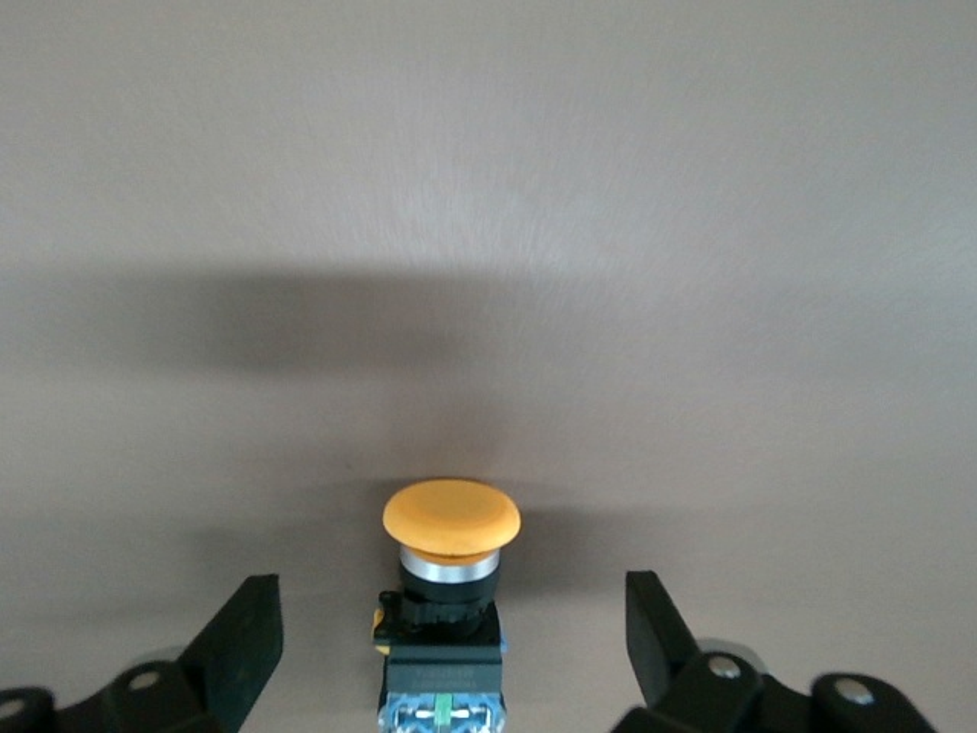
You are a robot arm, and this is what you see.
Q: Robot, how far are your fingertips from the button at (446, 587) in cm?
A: 0.6 centimetres
